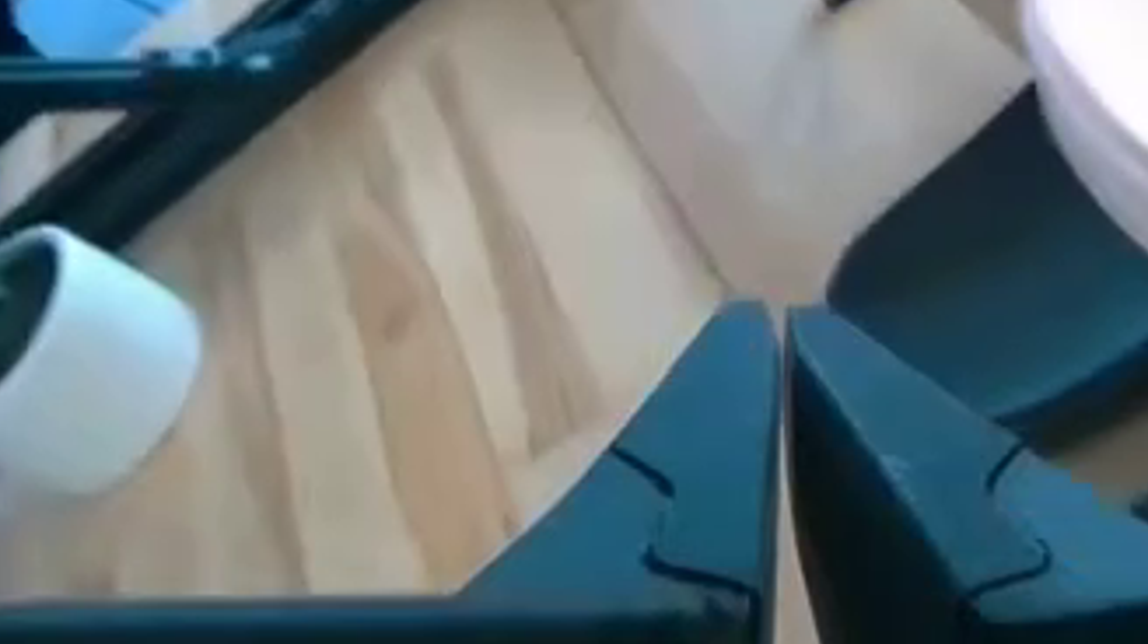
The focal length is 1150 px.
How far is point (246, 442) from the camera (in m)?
0.460
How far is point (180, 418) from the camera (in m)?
0.487
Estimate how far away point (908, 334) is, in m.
0.313
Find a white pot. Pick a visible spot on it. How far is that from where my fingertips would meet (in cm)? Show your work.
Where the fingertips would meet: at (809, 357), depth ~ 10.9 cm
White pot: at (64, 425), depth ~ 45.9 cm
Forward = object depth - fingertip depth = 45.9 - 10.9 = 35.0 cm
Right of the fingertips ~ -26.6 cm
Down from the fingertips ~ 8.8 cm
Total distance = sqrt(forward**2 + right**2 + down**2) = sqrt(35.0**2 + (-26.6)**2 + 8.8**2) = 44.8 cm
